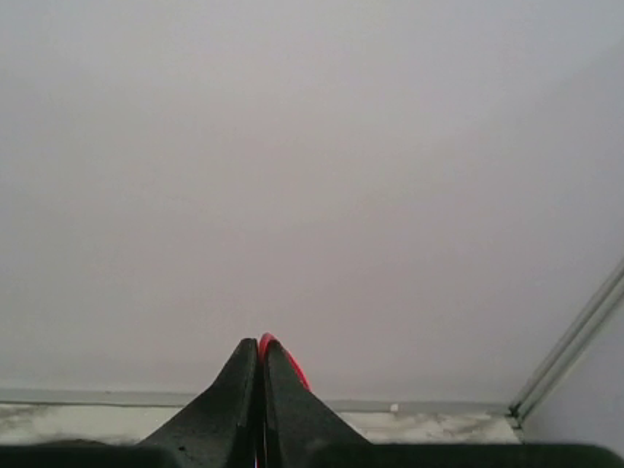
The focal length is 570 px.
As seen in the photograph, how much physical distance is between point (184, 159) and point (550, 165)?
1.636 ft

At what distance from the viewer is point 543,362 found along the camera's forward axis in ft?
3.573

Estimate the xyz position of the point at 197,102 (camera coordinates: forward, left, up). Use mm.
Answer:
(628, 126, 143)

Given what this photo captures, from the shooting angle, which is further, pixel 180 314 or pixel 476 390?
pixel 476 390

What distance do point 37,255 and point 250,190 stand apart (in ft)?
0.901

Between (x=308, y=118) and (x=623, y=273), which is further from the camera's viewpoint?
(x=623, y=273)

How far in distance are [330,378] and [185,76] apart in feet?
1.845

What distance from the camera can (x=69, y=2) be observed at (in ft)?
1.764

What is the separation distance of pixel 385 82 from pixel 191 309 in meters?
0.395

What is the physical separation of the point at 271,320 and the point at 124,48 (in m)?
0.434

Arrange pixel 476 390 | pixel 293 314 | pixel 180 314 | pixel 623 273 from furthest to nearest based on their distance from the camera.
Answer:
pixel 476 390 → pixel 623 273 → pixel 293 314 → pixel 180 314

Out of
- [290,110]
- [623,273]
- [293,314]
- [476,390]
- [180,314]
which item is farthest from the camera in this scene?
[476,390]

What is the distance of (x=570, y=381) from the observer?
3.483 feet

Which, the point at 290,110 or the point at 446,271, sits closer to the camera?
the point at 290,110

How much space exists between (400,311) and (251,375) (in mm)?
811

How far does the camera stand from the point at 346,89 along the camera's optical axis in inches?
26.28

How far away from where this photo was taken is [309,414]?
3.60 inches

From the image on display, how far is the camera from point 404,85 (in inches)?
26.96

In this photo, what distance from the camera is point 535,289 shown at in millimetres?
963

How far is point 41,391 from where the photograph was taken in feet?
2.586

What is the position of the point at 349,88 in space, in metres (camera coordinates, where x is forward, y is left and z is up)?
(0.667, -0.041, 0.164)

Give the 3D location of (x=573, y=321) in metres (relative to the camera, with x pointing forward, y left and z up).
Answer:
(1.041, -0.464, -0.157)

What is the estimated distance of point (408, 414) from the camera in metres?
1.004
